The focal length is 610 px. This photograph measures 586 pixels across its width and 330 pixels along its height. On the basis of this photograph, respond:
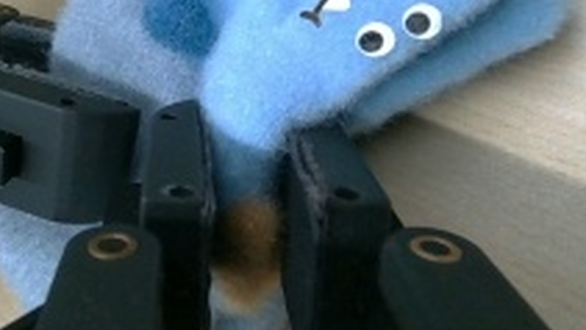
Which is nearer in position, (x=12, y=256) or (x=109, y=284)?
(x=109, y=284)

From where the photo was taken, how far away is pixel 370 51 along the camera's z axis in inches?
3.42

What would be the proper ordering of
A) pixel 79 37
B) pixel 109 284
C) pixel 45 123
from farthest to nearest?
pixel 79 37
pixel 45 123
pixel 109 284

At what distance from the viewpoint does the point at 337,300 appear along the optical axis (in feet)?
0.248

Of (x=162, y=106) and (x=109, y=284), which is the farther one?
(x=162, y=106)

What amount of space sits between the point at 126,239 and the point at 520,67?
0.072 m

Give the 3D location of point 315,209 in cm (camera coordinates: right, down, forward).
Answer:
(0.2, 0.5, 7.3)

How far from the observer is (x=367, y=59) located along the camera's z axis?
3.38 inches

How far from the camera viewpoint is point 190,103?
0.094 m

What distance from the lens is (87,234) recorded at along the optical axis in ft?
0.214

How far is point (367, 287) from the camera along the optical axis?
7.6 centimetres

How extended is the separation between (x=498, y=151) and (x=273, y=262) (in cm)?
4.3

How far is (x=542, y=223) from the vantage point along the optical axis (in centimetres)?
10.1

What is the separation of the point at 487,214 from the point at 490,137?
1.3 centimetres

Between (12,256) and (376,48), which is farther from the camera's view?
(12,256)

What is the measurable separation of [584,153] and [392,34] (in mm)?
37

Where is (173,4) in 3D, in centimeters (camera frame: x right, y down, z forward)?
(-2.0, -2.7, 9.7)

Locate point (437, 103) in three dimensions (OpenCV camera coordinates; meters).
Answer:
(0.025, -0.011, 0.114)

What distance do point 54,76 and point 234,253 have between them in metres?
0.047

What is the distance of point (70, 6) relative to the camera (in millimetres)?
104

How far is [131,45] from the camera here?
0.325 ft

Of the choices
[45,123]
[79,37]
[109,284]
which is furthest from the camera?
[79,37]
